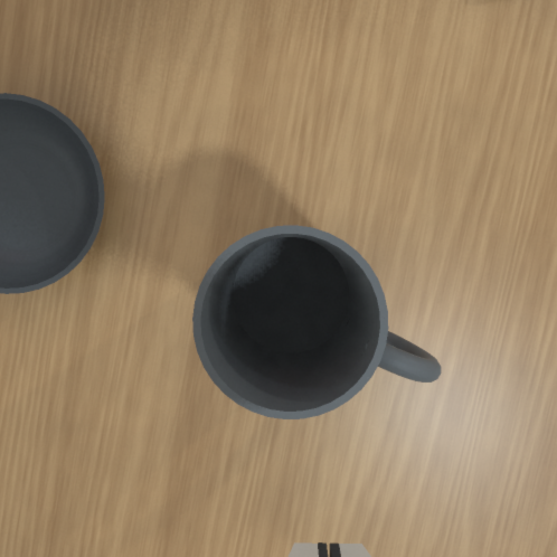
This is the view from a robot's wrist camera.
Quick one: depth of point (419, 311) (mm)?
Around 313 mm.

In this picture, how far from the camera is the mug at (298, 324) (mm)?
Roughly 311 mm from the viewpoint.

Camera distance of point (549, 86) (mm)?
The depth is 303 mm.

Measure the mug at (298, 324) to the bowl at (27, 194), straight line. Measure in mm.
About 169 mm, straight-line.

